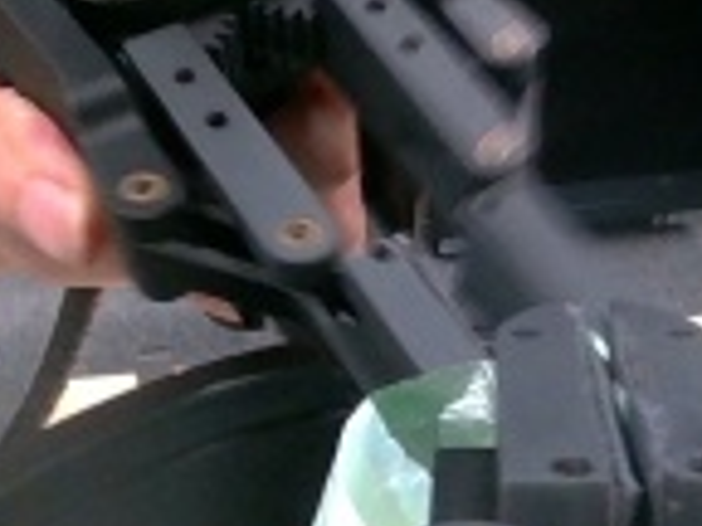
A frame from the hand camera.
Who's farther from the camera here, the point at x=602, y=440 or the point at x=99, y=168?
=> point at x=99, y=168
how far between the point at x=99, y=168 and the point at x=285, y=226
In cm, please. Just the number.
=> 3.1
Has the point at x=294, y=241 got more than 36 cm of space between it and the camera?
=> no
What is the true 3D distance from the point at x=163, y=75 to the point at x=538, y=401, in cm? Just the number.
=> 10.3
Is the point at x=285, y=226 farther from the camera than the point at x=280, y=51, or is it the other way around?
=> point at x=280, y=51
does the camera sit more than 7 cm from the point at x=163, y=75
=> yes
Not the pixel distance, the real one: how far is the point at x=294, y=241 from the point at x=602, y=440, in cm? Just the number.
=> 7.5
